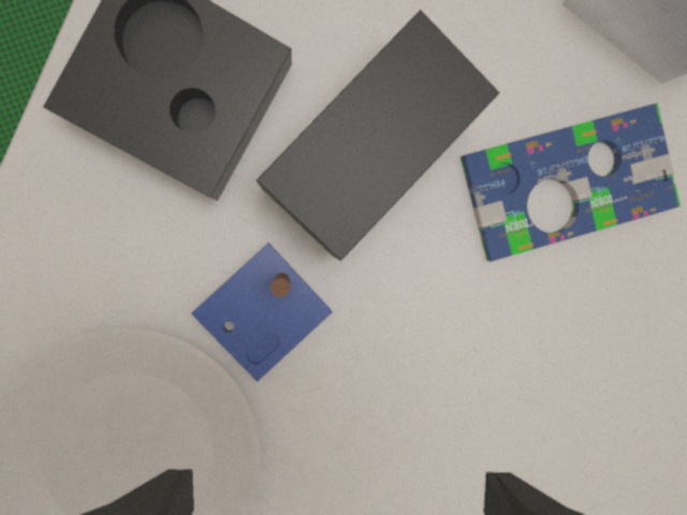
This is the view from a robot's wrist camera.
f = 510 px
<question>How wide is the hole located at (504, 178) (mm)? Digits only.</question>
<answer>22</answer>
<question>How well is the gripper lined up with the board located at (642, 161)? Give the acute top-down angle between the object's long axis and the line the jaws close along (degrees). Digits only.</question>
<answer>16</answer>
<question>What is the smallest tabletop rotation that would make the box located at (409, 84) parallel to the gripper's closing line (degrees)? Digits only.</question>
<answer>47</answer>
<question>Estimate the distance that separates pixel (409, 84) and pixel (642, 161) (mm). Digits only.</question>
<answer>194</answer>
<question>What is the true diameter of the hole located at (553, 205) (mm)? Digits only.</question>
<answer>39</answer>
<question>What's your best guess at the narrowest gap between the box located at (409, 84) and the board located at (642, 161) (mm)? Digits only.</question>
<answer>17</answer>
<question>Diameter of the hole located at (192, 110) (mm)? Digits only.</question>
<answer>28</answer>
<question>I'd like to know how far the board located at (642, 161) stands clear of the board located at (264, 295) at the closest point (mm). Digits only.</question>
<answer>117</answer>
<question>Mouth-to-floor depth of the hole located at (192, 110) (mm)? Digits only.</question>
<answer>25</answer>
